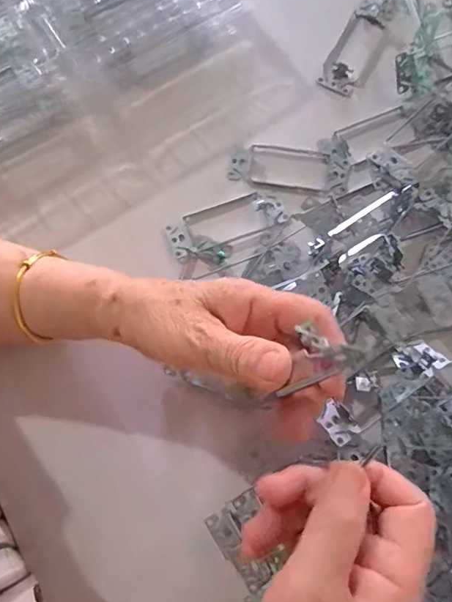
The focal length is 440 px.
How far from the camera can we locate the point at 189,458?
1.133 ft

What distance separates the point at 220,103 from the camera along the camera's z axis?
0.417 meters

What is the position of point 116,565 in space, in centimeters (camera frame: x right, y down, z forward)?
(-8.4, 20.2, 33.1)

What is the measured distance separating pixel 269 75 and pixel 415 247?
0.683ft

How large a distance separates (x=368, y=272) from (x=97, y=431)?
25.4 cm

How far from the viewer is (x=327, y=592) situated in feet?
0.663

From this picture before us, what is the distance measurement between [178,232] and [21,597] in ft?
0.922

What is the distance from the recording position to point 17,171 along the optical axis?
39.6 cm

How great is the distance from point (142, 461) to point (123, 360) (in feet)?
0.268

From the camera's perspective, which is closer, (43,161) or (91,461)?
(91,461)

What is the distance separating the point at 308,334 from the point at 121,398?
18.1 cm

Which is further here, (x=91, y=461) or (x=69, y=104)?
(x=69, y=104)

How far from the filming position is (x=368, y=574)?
21.6cm

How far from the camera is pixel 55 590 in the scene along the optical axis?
1.055 ft

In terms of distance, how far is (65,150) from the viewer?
1.314 ft

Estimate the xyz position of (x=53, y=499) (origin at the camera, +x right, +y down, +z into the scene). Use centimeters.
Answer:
(-13.6, 15.7, 34.0)

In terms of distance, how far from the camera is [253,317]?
0.262 m

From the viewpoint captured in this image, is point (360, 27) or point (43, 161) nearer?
point (43, 161)

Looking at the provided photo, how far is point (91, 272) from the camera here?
0.295 metres

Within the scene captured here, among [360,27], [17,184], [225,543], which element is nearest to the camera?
[225,543]

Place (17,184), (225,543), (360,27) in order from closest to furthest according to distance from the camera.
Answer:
1. (225,543)
2. (17,184)
3. (360,27)

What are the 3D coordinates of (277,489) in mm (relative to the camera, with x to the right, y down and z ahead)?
(28, 106, 250)

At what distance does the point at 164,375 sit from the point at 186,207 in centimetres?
14.9
